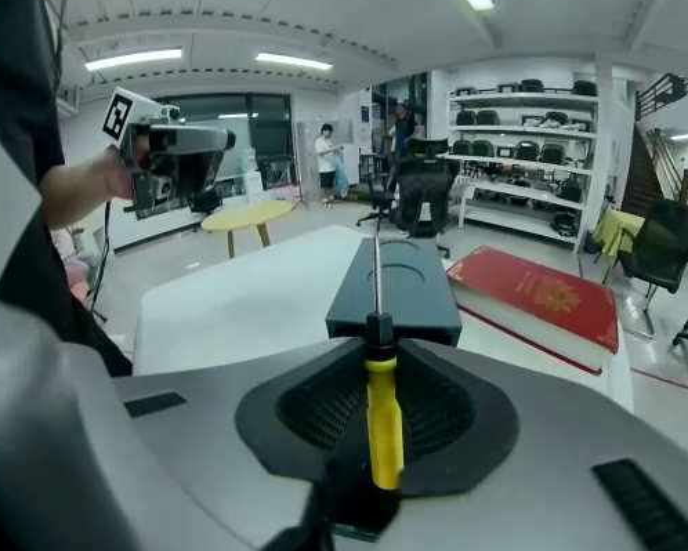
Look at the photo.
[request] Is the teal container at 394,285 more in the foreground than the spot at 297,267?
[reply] yes
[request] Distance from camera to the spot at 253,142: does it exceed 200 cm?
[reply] yes
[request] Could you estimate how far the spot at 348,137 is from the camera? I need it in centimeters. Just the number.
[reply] 493.4
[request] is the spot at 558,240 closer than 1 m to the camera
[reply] no
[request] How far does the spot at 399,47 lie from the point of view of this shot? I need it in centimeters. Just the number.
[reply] 210.9
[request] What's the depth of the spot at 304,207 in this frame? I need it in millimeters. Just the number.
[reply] 4243
